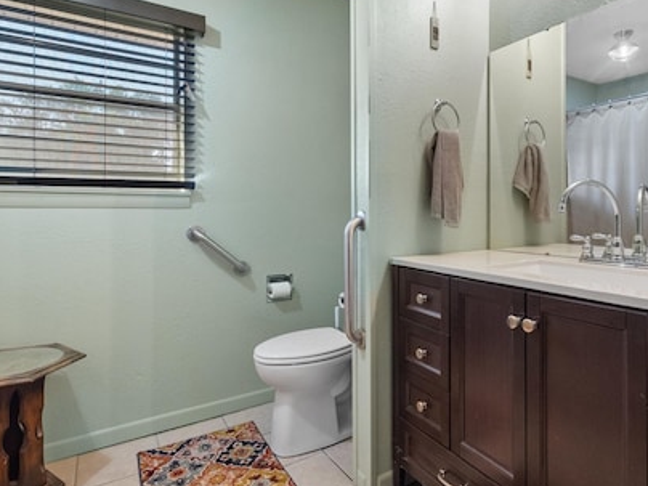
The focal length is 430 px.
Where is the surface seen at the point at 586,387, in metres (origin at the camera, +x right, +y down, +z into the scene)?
(0.62, 0.34, 0.93)

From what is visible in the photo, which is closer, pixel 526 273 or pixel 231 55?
pixel 526 273

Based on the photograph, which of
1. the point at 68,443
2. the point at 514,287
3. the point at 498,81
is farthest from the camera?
the point at 68,443

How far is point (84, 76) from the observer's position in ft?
6.81

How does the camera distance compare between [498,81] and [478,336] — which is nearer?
[478,336]

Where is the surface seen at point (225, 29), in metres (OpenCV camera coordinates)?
(-0.49, -1.12, 2.30)

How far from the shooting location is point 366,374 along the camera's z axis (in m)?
1.65

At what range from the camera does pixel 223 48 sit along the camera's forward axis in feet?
7.55

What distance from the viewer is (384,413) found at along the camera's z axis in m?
1.66

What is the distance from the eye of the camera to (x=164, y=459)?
2046mm

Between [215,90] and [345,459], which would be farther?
[215,90]

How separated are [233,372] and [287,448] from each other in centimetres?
59

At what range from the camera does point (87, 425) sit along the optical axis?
85.3 inches

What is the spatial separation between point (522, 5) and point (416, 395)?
1.64 metres

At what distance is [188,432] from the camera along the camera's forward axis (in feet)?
7.47

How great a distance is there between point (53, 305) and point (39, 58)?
105cm

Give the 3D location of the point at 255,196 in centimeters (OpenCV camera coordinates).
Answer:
(-35, -26, 244)

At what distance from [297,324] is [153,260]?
2.80 feet

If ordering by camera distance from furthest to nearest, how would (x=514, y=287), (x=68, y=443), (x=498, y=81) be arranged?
(x=68, y=443) > (x=498, y=81) > (x=514, y=287)

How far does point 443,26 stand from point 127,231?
170 cm

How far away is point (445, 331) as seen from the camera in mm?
1370

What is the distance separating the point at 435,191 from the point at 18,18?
1.86 m

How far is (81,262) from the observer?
211 cm
